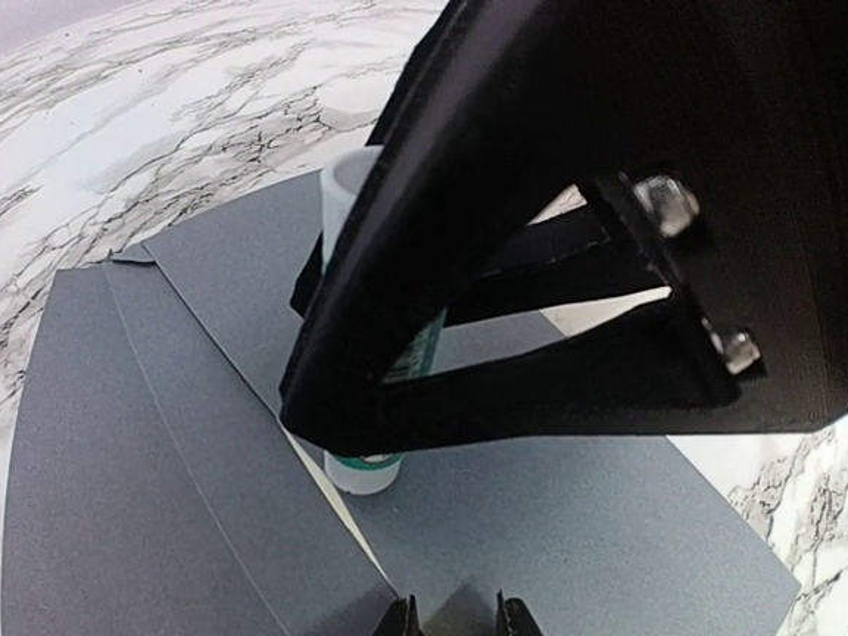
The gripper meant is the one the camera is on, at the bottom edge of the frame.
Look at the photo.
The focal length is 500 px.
Does the extended centerline of the gripper come within 4 centimeters of the dark grey paper envelope at column 174, row 541? Yes or no? Answer: No.
How much approach distance remains between the fingertips and the dark grey paper envelope at column 174, row 541? Answer: 0.8 centimeters.
